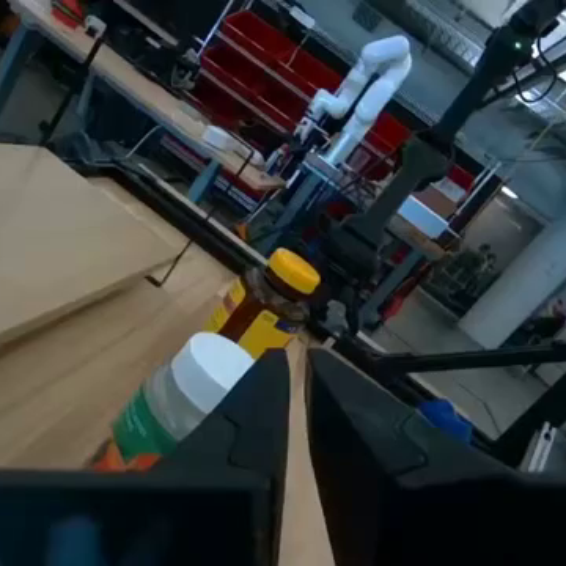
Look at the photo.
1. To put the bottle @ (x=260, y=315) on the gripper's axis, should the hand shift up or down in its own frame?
down
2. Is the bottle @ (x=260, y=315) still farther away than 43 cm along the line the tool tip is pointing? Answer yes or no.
no
